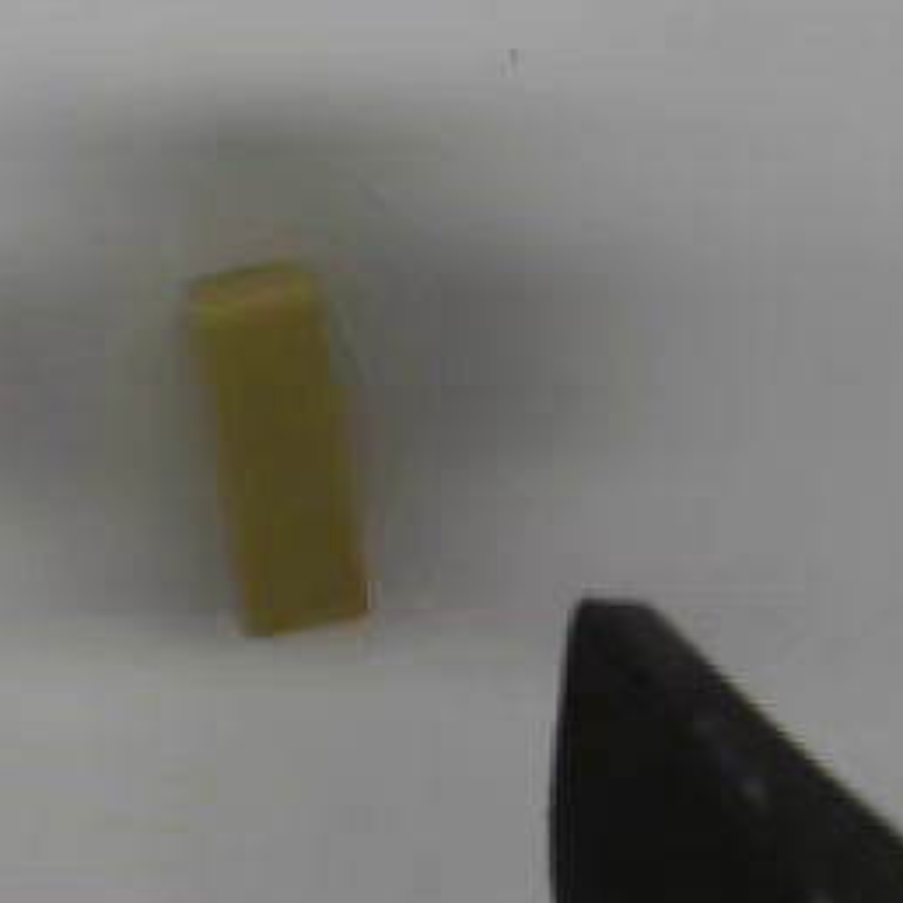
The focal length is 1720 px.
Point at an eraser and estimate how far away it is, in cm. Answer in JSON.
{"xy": [278, 446], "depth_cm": 16.3}
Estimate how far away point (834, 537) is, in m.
0.18
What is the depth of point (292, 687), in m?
0.18
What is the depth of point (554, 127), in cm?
17.5
